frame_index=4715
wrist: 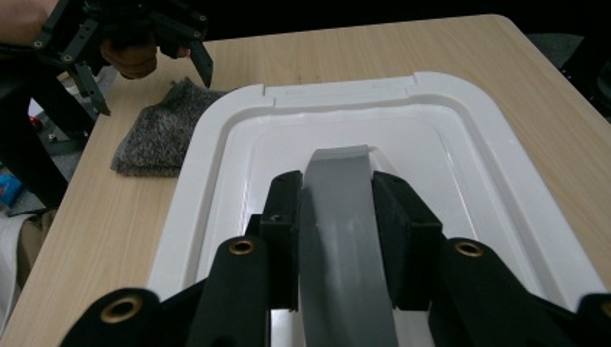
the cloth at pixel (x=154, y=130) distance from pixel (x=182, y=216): 0.219 meters
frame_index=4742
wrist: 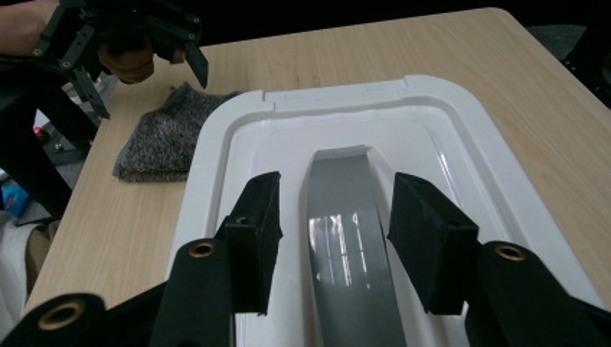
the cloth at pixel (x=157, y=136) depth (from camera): 0.319 meters
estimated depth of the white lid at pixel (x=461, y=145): 0.174 meters
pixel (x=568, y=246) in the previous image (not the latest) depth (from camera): 0.096 meters
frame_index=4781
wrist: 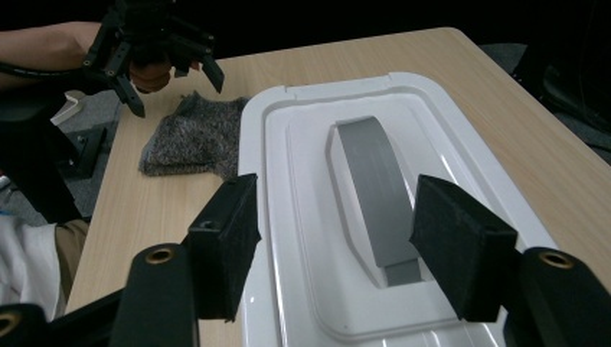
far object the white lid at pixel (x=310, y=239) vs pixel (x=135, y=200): pixel (x=135, y=200)
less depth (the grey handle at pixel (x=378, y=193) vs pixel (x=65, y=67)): the grey handle at pixel (x=378, y=193)
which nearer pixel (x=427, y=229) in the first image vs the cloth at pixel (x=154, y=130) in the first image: pixel (x=427, y=229) in the first image
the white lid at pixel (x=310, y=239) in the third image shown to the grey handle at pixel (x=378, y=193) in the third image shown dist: 0.047 meters
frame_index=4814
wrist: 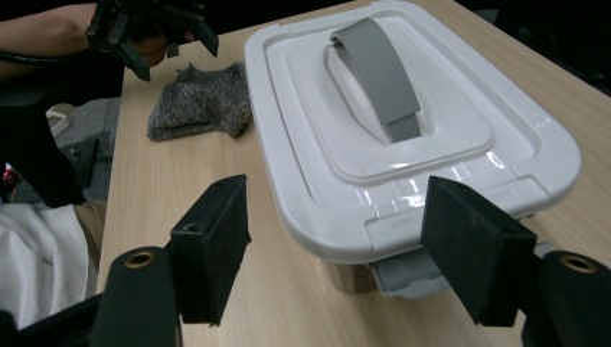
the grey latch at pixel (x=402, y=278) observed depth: 0.162 meters
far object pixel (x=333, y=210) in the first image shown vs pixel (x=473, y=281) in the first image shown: pixel (x=333, y=210) in the first image shown
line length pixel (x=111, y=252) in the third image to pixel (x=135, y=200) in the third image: 0.066 meters
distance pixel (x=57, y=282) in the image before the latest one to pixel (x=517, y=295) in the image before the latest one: 0.475 meters
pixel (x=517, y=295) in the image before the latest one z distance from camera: 0.067 meters
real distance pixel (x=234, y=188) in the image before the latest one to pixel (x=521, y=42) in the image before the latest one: 1.822 meters
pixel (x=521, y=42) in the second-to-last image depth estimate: 1.458 meters
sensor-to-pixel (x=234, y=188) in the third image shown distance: 0.089 meters
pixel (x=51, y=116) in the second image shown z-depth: 1.244 meters
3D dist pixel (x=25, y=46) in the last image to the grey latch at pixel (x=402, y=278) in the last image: 0.518 meters
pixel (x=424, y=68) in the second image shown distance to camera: 0.416 meters
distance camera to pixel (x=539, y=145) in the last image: 0.174 meters
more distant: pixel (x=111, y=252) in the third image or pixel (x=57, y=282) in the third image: pixel (x=57, y=282) in the third image
